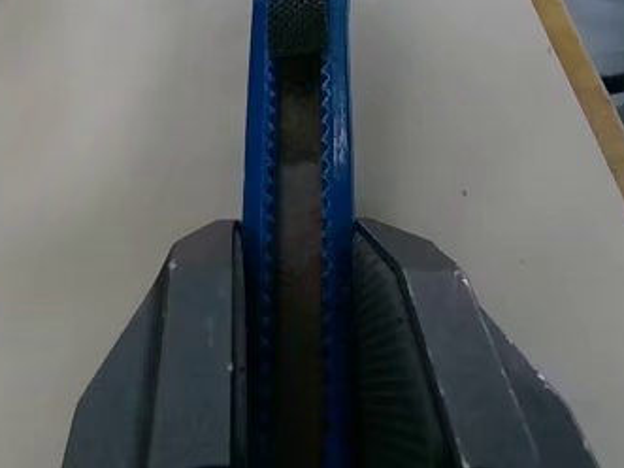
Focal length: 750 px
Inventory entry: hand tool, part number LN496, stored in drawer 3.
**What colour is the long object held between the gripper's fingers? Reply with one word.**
Blue

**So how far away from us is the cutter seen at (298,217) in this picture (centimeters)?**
9.8 centimetres

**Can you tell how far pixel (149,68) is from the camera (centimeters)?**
13.9 centimetres

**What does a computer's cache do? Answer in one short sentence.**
It keeps often-used data close at hand so it can be reached faster.

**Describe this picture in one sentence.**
Two dark gripper fingers hold a long blue object with zigzag inner edges, which looks like a utility cutter, above a pale surface.

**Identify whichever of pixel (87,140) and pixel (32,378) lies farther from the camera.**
pixel (87,140)

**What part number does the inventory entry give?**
Part number LN496

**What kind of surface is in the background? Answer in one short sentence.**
It is a plain, pale flat surface with a tan edge at the right.

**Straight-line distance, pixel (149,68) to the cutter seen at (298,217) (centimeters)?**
5.9 centimetres

